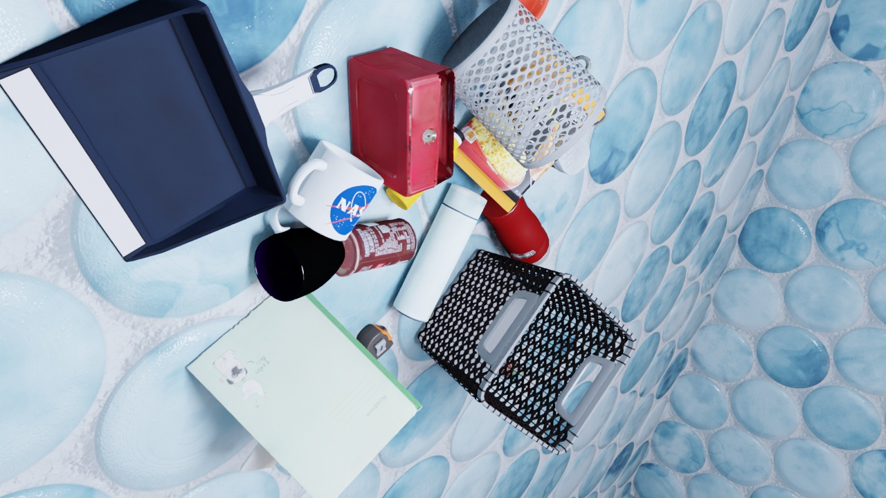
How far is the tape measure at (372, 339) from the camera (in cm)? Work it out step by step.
Opposite edges: (364, 326), (387, 350)
Actual span across the view ~ 5.5 cm
Span in pixels = sqrt((387 - 364)**2 + (350 - 326)**2) = 33 px
Focal length ~ 640 px
Depth = focal length * actual span / span in pixels = 640 * 5.5 / 33 = 106.7 cm
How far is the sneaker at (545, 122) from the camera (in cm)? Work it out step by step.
Opposite edges: (569, 59), (569, 174)
Actual span across the view ~ 19.6 cm
Span in pixels = 174 - 59 = 115 px
Depth = focal length * actual span / span in pixels = 640 * 19.6 / 115 = 109.1 cm
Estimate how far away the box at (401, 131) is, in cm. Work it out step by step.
Opposite edges: (402, 50), (402, 195)
Actual span across the view ~ 18.3 cm
Span in pixels = 195 - 50 = 145 px
Depth = focal length * actual span / span in pixels = 640 * 18.3 / 145 = 80.8 cm
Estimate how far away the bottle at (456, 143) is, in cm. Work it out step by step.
Opposite edges: (390, 200), (464, 136)
Actual span across the view ~ 14.4 cm
Span in pixels = sqrt((464 - 390)**2 + (200 - 136)**2) = 98 px
Depth = focal length * actual span / span in pixels = 640 * 14.4 / 98 = 94.0 cm
